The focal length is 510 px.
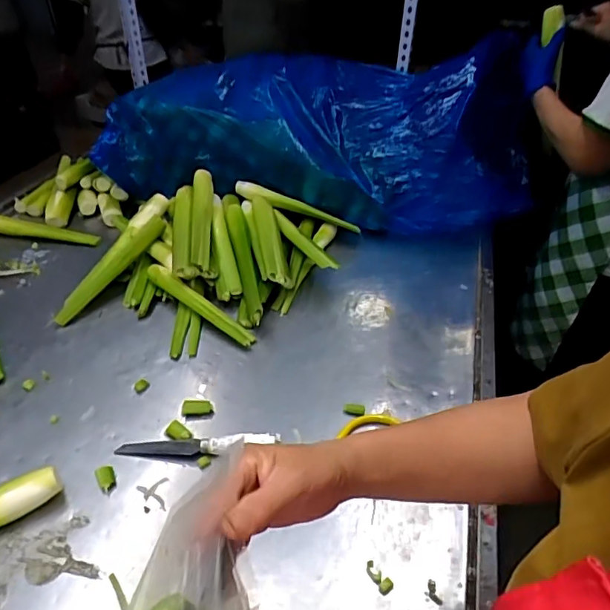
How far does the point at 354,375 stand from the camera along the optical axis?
0.759 meters

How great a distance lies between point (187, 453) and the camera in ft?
2.129

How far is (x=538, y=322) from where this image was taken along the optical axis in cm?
107.2

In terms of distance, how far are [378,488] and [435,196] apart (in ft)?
2.159

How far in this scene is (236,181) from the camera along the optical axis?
1035mm

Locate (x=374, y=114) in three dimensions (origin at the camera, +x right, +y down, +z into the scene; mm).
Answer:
(133, -366, 972)

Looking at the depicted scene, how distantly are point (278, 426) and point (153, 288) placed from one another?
14.52 inches

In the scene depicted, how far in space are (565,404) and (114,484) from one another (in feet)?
1.679

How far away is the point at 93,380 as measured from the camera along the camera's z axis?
0.756m

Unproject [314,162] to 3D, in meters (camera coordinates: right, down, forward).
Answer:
(0.018, -0.272, 0.962)

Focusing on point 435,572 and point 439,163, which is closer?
point 435,572

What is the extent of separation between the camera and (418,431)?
0.404 metres

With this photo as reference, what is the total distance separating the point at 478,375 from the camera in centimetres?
71.5

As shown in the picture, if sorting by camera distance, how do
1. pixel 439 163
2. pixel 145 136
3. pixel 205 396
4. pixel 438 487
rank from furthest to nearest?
pixel 145 136 → pixel 439 163 → pixel 205 396 → pixel 438 487

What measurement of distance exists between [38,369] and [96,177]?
51.9 centimetres

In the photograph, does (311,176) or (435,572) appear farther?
(311,176)

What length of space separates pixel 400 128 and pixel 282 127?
0.225m

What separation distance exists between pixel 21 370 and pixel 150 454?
0.275 m

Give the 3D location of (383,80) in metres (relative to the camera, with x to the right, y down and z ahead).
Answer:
(0.155, -0.444, 1.001)

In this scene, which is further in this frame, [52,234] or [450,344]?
[52,234]

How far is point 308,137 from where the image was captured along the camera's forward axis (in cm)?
98.0

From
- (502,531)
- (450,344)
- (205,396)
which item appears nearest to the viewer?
(502,531)

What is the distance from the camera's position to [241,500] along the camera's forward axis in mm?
329
